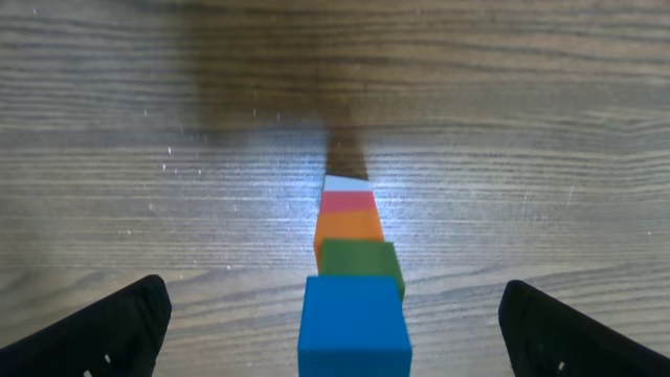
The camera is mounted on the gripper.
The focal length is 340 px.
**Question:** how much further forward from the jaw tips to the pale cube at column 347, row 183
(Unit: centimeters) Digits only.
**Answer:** 9.8

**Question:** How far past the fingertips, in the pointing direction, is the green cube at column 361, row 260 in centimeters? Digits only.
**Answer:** 1.7

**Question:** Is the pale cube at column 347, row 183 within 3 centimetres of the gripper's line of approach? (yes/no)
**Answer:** yes

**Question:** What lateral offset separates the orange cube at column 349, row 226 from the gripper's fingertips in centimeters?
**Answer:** right: 0.5

